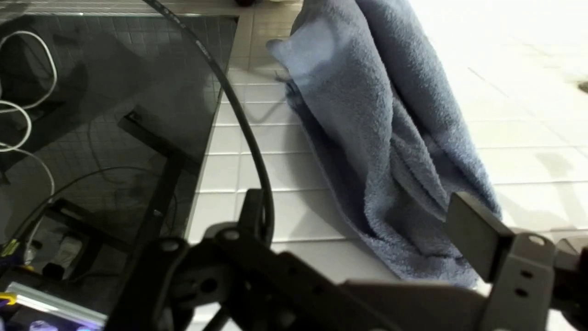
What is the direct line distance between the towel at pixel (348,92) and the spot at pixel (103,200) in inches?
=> 70.1
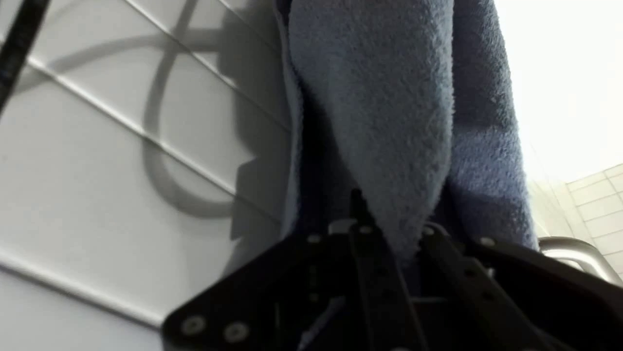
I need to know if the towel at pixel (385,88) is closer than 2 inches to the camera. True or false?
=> false
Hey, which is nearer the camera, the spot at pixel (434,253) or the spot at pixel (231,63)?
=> spot at pixel (434,253)
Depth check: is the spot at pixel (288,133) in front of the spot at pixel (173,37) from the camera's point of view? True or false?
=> false
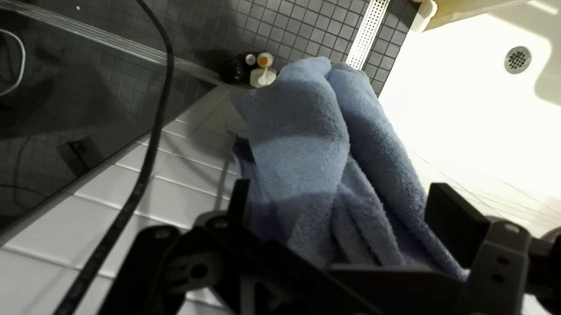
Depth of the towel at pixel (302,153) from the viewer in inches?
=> 10.2
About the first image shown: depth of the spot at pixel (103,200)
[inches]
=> 69.5
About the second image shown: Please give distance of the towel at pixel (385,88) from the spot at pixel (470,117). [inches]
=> 2.4
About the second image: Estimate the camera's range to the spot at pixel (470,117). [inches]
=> 7.1
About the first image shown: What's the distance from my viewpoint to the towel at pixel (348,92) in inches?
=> 13.9
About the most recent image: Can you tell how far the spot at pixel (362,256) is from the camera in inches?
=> 6.9
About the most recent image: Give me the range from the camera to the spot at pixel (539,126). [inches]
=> 54.6
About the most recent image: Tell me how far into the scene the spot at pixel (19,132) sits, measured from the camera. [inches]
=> 52.4
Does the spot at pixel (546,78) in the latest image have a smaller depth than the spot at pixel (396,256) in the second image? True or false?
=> false
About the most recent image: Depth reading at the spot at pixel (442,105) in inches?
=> 53.4
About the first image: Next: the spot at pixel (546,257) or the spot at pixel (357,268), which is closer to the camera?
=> spot at pixel (546,257)
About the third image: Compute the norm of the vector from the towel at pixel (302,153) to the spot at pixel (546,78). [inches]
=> 61.5
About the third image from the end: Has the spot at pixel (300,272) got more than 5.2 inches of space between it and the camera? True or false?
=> false
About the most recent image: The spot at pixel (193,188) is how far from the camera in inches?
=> 13.4
